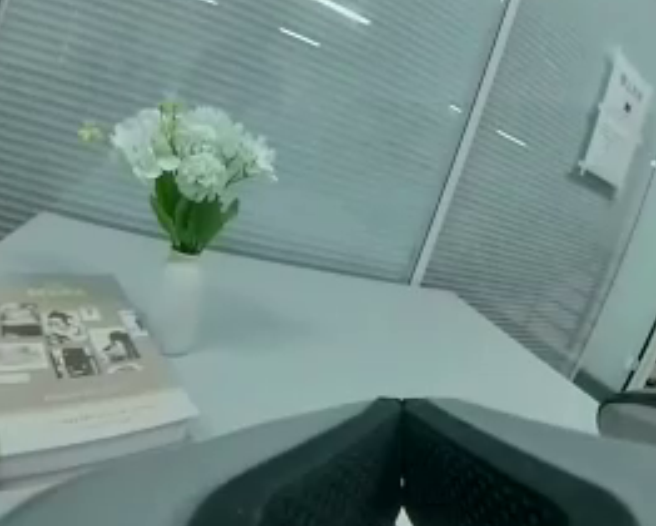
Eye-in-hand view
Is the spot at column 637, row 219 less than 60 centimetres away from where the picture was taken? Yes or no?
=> No
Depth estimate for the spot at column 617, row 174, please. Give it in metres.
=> 1.180 metres
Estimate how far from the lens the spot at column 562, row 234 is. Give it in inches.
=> 46.9 inches
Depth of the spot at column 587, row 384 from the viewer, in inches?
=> 69.8 inches
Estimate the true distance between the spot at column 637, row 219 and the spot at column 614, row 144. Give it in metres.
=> 0.472 metres
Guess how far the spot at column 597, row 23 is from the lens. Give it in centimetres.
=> 90.4 centimetres
